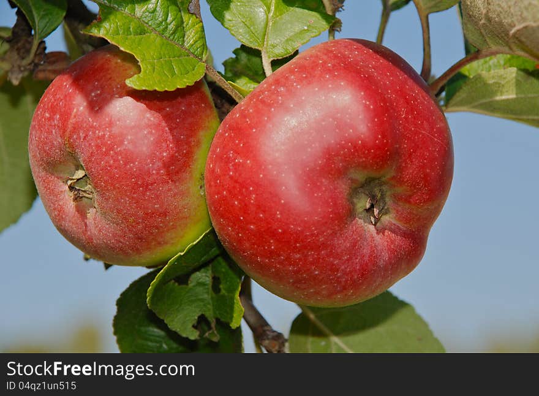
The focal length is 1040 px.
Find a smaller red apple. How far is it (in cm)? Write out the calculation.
Location: (122, 160)
Endpoints: (83, 57), (160, 263)
Size in pixels = √((160 - 83)² + (263 - 57)²) = 220 px
Physical size ≈ 6.8 cm
Distance from the camera = focal length × physical size / size in pixels = 1040 × 6.8 / 220 = 32.1 cm
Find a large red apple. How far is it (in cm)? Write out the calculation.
Location: (331, 175)
Endpoints: (272, 291), (392, 52)
Size in pixels = √((392 - 272)² + (291 - 52)²) = 267 px
Physical size ≈ 7.8 cm
Distance from the camera = focal length × physical size / size in pixels = 1040 × 7.8 / 267 = 30.4 cm
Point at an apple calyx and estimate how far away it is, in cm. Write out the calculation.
Location: (370, 201)
Endpoints: (369, 224), (371, 178)
Size in pixels = √((371 - 369)² + (224 - 178)²) = 46 px
Physical size ≈ 1.4 cm
Distance from the camera = focal length × physical size / size in pixels = 1040 × 1.4 / 46 = 31.7 cm
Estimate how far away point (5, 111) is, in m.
0.439
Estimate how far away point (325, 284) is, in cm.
30.6
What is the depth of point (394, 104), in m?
0.304
